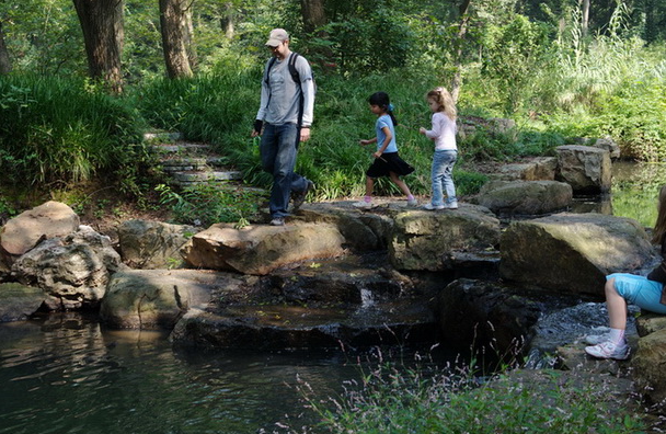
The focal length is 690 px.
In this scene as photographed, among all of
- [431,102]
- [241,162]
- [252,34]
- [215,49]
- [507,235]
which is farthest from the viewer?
[215,49]

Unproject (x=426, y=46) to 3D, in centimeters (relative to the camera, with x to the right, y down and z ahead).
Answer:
(198, -360, 1453)

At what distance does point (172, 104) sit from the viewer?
12.0 metres

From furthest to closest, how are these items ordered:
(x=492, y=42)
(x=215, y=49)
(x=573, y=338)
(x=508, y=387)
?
(x=215, y=49) > (x=492, y=42) > (x=573, y=338) > (x=508, y=387)

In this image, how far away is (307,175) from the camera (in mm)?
9698

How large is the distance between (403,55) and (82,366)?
9699 millimetres

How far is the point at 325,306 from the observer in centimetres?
715

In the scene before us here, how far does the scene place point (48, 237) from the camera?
8.46m

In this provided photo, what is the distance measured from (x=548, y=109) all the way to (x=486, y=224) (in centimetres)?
1145

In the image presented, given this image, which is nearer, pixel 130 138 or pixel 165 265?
pixel 165 265

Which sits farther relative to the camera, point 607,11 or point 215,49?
point 607,11

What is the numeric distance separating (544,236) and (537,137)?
8467mm

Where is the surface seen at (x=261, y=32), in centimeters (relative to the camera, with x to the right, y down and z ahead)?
(-166, -427, 1596)

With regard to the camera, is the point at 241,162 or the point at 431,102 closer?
the point at 431,102

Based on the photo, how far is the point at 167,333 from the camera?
708 centimetres

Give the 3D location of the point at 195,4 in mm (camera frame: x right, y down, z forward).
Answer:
(-4474, -6903, 22497)

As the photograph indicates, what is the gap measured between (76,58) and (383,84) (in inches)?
353

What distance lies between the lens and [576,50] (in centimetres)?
1849

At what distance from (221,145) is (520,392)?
26.9ft

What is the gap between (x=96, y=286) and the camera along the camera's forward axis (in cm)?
801

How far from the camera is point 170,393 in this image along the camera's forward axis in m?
5.48

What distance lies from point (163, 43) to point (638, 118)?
10908mm

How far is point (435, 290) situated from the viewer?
7.30 meters
